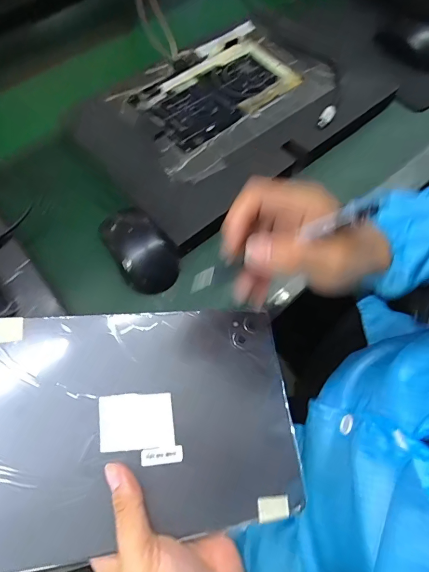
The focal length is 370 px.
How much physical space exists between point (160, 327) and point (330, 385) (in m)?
0.23

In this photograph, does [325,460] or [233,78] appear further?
[233,78]

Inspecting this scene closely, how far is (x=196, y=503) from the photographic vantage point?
28.8 cm

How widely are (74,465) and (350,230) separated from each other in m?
0.25

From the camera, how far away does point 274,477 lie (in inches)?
11.84

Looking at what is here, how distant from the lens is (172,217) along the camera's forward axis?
41.4 cm

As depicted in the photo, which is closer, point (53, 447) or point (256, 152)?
point (53, 447)

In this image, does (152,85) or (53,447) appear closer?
(53,447)

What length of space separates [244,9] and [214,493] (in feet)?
2.91

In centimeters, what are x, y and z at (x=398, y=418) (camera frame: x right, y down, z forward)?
(14.6, 10.5, 30.2)

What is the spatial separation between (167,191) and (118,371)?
0.22 m

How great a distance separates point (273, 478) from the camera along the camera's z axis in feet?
0.98

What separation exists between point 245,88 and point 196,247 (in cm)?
23.9

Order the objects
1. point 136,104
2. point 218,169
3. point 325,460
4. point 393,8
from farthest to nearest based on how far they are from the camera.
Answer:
point 393,8 > point 136,104 > point 218,169 > point 325,460

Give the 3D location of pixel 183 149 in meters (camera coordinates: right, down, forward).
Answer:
(-0.039, -0.169, 0.458)

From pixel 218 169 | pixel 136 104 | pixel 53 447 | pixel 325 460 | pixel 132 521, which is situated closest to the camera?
pixel 132 521

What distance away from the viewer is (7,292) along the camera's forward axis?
364mm

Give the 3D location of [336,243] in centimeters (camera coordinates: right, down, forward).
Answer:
(8.2, -2.9, 25.4)

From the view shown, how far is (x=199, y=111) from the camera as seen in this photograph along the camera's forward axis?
1.582 ft

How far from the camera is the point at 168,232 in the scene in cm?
40.9

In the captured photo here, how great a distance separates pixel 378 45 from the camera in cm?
56.6

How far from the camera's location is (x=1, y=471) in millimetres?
249

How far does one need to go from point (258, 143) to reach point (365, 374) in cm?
29.7
